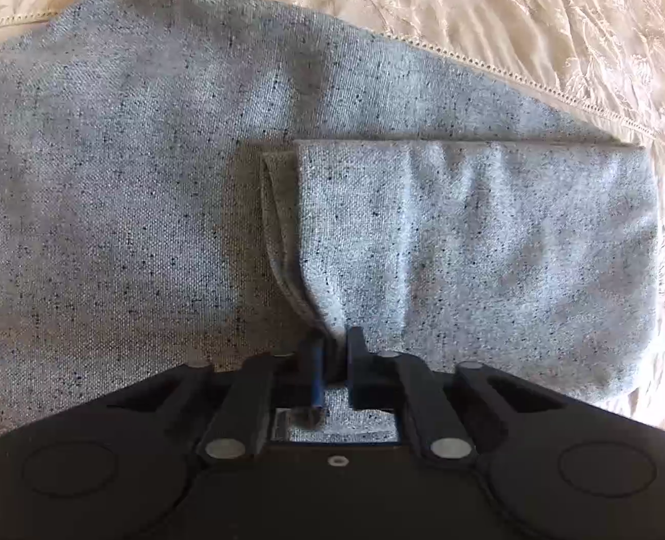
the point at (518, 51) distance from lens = 208 millimeters.
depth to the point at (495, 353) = 183 millimeters.
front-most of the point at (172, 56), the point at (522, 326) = The point at (172, 56).
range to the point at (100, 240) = 131 millimeters.
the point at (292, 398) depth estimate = 98 millimeters.
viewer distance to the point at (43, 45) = 117 millimeters.
